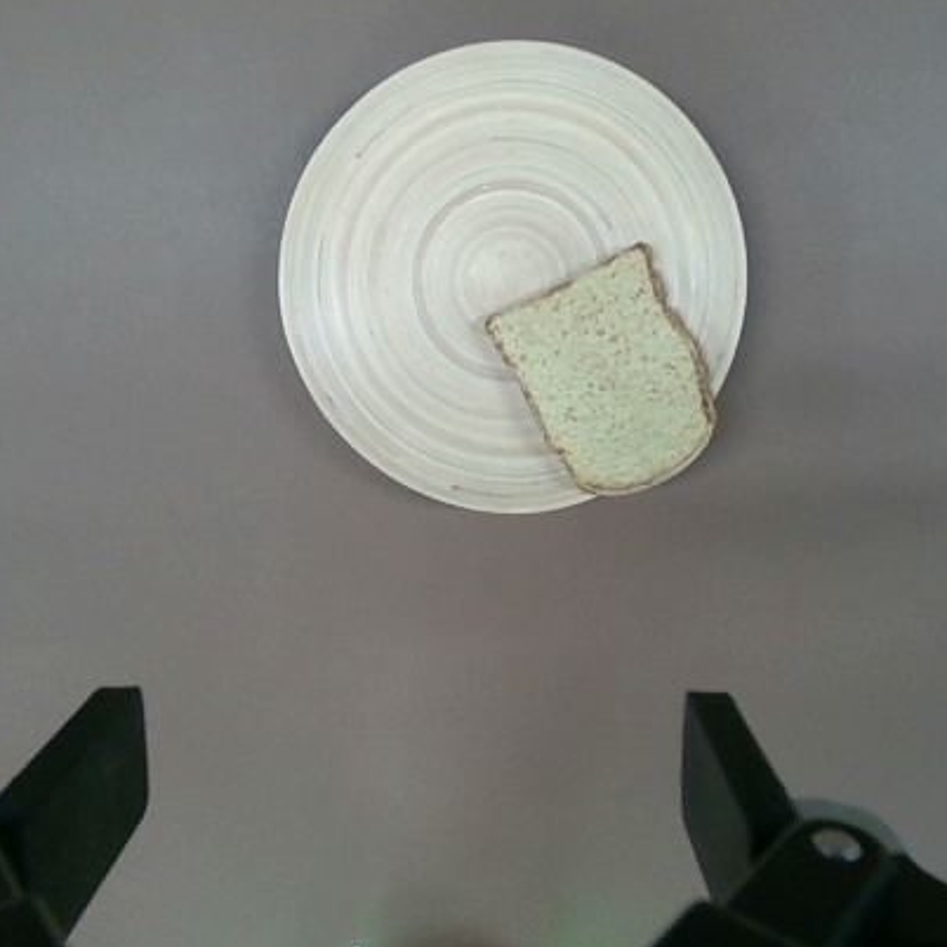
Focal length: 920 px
| fingertip-to-bread at x=608, y=368 lateral offset | right 0.097 metres |
| Up/down to aim the jaws at the bread at x=608, y=368 (camera frame) | up |
| fingertips to the bread at x=608, y=368 along approach axis | 0.425 metres |
